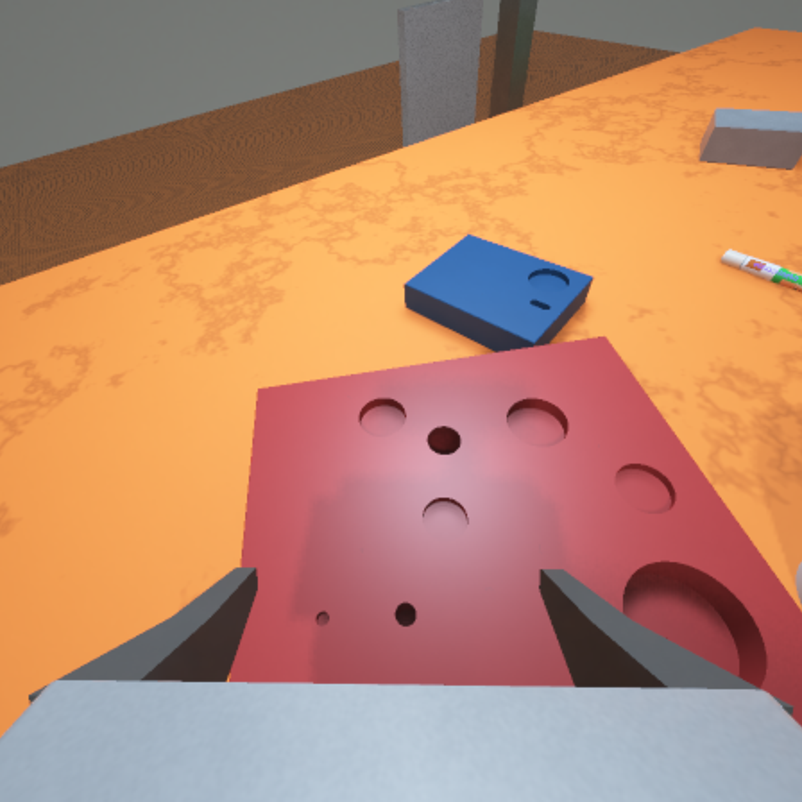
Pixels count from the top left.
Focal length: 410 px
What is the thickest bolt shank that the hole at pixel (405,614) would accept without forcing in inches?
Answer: 0.3
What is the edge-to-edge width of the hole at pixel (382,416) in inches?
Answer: 1.0
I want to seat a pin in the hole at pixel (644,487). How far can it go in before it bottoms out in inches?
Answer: 0.2
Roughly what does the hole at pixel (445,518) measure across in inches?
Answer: 0.7
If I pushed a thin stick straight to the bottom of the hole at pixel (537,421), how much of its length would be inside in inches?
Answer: 0.3
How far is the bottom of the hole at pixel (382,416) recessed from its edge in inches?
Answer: 0.3
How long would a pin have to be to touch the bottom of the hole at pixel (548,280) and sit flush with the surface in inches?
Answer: 0.2
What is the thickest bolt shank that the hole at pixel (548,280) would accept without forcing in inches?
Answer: 1.0
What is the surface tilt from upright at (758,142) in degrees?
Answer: 0
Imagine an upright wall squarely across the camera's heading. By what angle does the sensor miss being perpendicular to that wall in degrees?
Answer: 38
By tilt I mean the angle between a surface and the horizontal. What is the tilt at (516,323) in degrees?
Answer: 2
